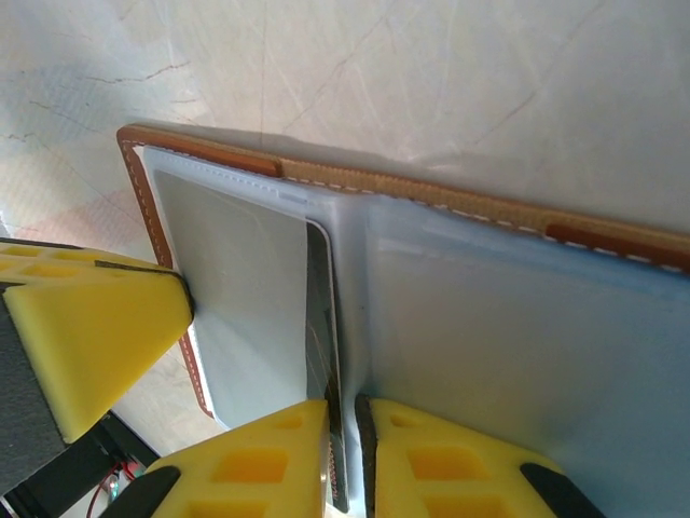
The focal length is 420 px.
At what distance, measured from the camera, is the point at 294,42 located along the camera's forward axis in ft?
0.208

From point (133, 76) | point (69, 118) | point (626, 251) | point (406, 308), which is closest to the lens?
point (626, 251)

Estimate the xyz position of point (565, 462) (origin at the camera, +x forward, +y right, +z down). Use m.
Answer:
(0.067, 0.036, 0.032)

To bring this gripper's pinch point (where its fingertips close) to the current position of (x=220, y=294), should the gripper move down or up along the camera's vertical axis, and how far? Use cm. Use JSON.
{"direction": "up", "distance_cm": 2.7}

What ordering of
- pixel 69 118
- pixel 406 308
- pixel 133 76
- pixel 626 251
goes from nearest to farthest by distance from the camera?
pixel 626 251 < pixel 406 308 < pixel 133 76 < pixel 69 118

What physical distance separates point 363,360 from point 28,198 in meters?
0.184

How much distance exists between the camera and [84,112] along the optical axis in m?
0.115

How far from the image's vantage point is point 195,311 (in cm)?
12.1

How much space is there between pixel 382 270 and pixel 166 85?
2.37 inches

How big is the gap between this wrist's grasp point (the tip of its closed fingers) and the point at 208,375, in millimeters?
63

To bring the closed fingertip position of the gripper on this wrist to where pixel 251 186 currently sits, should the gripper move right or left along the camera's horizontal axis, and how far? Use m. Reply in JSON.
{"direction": "left", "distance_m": 0.018}

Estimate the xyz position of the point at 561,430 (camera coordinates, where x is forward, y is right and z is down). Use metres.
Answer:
(0.064, 0.034, 0.026)

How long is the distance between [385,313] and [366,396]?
22mm

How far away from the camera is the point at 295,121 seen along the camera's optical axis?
2.79 inches

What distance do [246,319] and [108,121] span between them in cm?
6.4

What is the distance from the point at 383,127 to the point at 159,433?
26.7cm

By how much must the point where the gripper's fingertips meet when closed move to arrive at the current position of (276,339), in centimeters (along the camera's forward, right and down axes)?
(0.5, -1.6, -1.7)

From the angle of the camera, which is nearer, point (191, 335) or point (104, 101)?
point (104, 101)

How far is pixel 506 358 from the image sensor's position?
63 mm

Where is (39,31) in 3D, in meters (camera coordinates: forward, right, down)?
(0.109, -0.078, -0.059)

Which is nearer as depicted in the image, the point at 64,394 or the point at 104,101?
the point at 64,394

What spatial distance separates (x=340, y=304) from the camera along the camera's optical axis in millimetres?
77

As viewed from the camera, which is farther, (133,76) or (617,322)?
(133,76)

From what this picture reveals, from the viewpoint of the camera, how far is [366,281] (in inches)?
2.85

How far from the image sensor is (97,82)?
104 millimetres

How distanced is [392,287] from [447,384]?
0.020 meters

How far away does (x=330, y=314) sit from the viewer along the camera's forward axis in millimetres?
80
